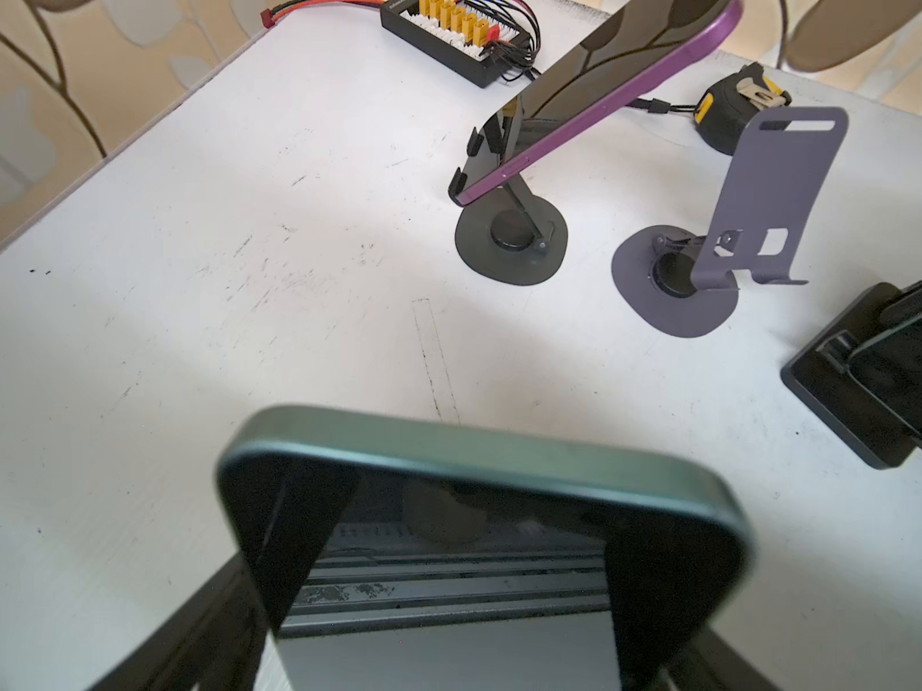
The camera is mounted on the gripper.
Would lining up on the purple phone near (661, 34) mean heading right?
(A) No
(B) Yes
(B) Yes
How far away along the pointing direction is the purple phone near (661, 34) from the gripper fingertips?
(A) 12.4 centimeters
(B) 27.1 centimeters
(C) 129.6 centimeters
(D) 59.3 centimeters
(A) 12.4 centimeters
